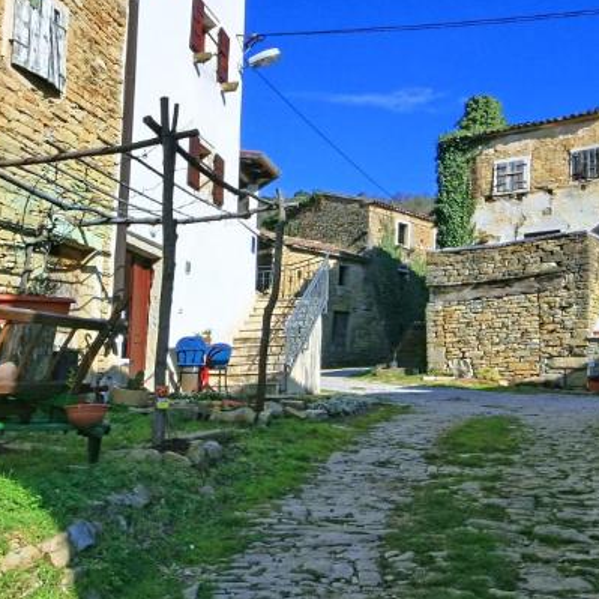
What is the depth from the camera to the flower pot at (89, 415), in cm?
616.4
